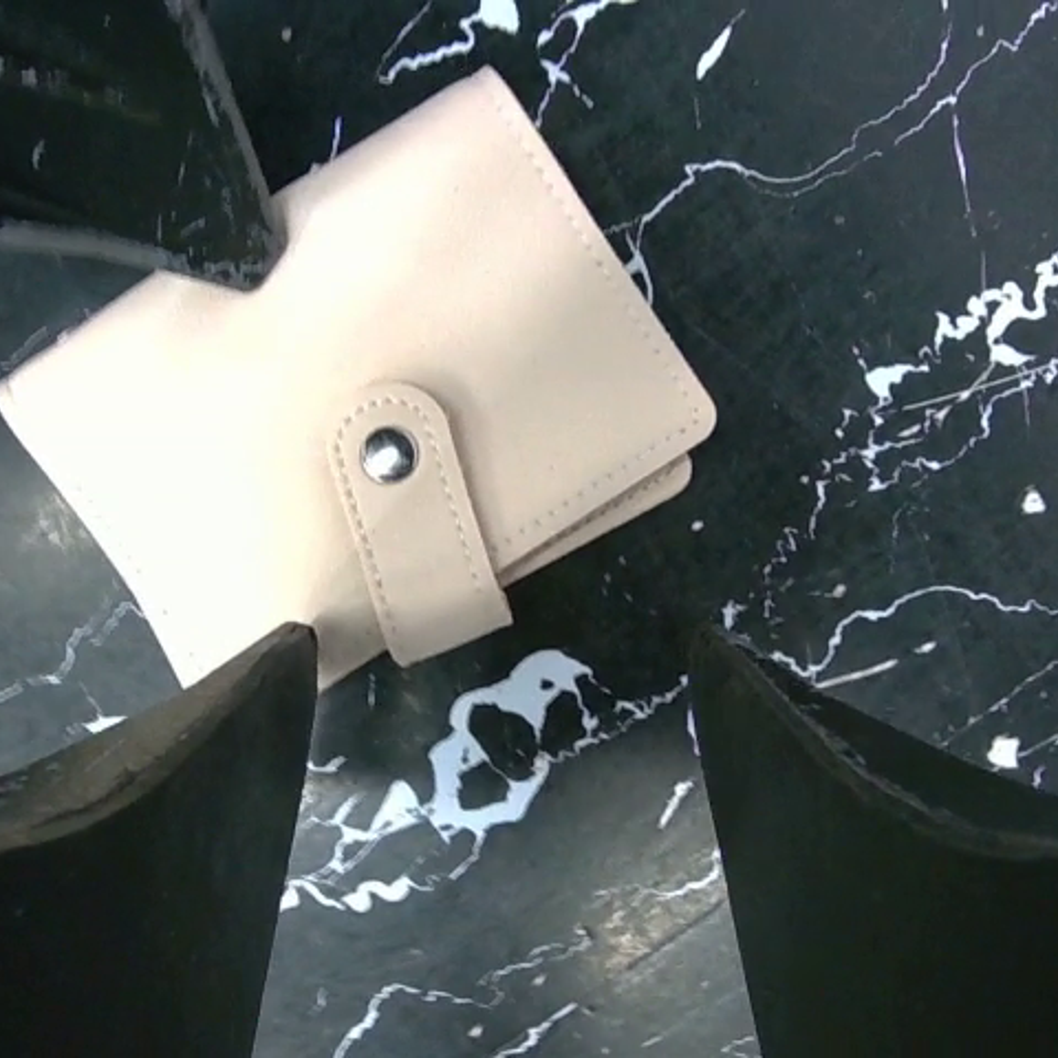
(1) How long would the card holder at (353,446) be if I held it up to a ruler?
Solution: Approx. 4.0 inches
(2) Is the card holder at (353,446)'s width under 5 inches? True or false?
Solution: True
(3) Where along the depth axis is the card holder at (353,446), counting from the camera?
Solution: Approx. 5.8 inches
